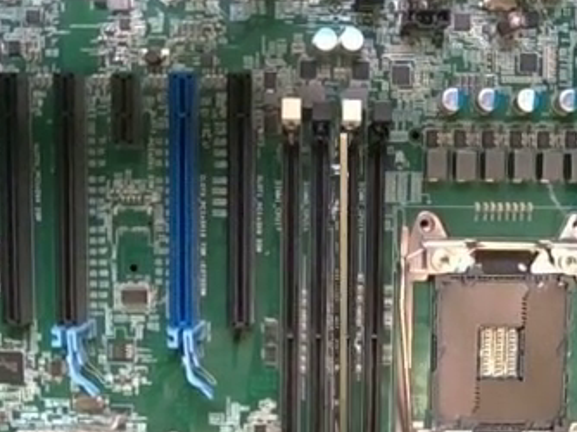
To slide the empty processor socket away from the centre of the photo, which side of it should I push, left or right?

Left.

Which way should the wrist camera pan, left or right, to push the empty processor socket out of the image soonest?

Left.

